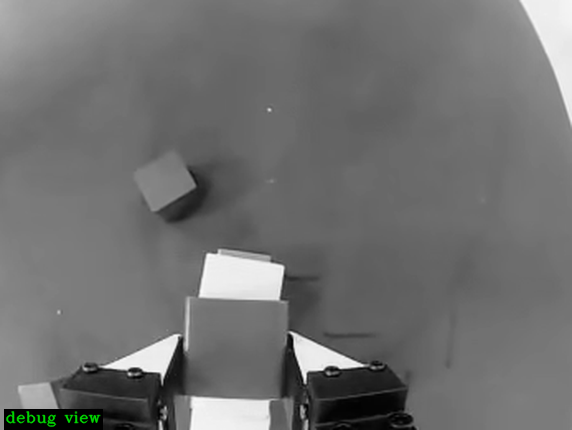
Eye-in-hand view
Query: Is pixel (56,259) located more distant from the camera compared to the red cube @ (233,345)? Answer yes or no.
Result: Yes
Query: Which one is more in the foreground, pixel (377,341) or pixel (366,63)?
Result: pixel (377,341)
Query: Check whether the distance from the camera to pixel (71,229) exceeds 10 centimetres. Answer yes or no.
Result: Yes
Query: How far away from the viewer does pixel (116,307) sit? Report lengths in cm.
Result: 20.2
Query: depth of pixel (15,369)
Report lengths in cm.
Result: 18.2
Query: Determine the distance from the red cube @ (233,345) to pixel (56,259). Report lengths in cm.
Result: 18.0
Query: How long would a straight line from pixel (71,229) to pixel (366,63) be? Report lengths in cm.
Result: 25.9
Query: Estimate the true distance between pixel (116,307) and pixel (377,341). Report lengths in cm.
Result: 17.0
